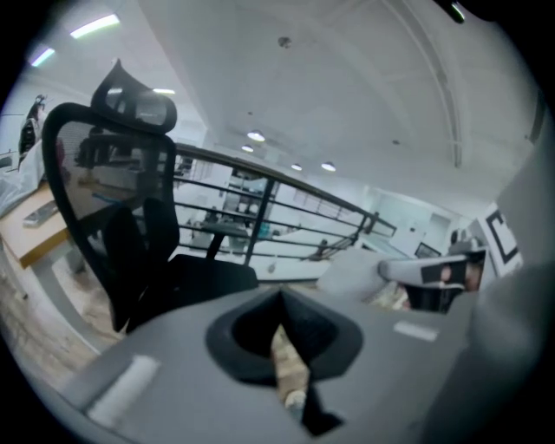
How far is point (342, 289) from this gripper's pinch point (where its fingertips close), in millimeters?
98

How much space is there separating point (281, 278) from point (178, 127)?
18.357ft

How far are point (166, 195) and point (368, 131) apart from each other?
4287mm

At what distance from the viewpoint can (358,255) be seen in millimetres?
170

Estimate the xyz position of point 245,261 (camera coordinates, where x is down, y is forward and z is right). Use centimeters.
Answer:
(36.2, 118.3, -30.8)

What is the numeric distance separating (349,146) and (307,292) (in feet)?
16.37

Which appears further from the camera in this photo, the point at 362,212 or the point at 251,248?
the point at 362,212

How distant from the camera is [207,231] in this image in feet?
1.96

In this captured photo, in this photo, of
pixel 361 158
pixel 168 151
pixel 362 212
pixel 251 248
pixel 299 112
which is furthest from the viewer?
pixel 361 158

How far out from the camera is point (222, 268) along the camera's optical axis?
0.62 m

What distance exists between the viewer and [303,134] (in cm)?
405.3

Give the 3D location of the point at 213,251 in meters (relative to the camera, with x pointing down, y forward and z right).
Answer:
(0.157, 0.662, -0.353)

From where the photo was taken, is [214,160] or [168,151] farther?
[214,160]

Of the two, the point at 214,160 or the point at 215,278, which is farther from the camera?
the point at 214,160

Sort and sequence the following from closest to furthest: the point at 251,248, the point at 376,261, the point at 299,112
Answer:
the point at 376,261, the point at 251,248, the point at 299,112

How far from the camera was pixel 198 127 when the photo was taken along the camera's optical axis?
3552 mm

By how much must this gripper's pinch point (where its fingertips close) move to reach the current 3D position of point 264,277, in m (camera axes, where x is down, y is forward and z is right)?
(0.473, 1.105, -0.141)

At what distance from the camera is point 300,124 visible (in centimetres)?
356.6

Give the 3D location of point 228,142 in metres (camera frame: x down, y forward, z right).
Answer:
(-3.714, 5.259, -2.306)

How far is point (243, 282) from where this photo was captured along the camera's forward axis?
0.59m

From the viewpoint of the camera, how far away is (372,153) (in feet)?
11.11

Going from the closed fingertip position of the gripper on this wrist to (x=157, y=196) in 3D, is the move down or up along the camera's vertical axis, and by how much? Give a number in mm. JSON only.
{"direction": "up", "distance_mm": 153}

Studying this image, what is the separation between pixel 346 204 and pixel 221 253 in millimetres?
1330

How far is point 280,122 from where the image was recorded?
147.63 inches

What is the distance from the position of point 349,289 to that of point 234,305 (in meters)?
0.15

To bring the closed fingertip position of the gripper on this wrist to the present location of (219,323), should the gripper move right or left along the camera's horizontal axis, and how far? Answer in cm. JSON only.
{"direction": "left", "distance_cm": 3.5}

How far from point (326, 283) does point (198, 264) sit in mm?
633
